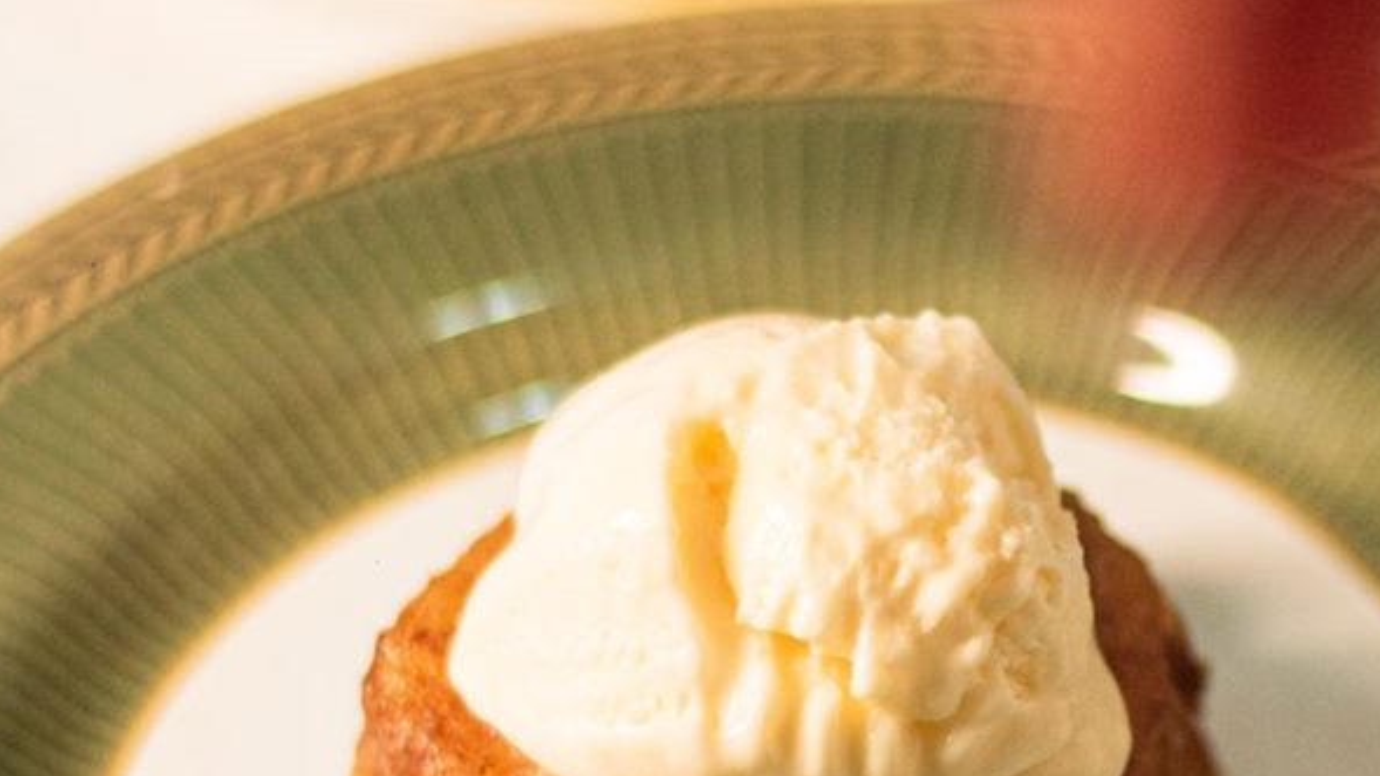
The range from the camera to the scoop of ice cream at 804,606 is 51 cm.
